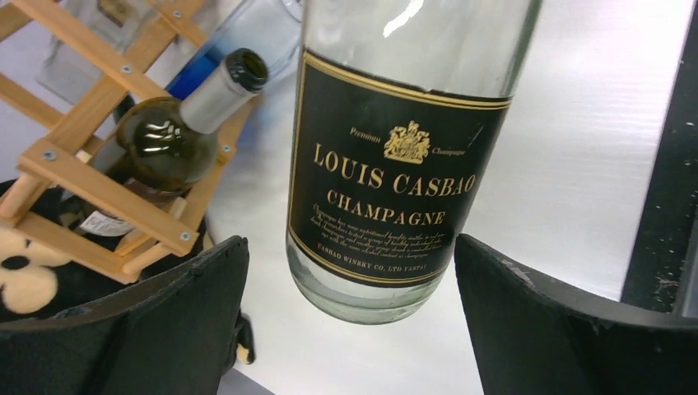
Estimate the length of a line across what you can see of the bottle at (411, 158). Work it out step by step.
Real span ≈ 7.2 cm
Edge pixels: (293, 149), (485, 164)
Span in the image = sqrt((485 - 293)^2 + (164 - 149)^2) = 193 px
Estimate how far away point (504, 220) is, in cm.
29.8
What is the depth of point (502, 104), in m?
0.122
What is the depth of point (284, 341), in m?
0.473
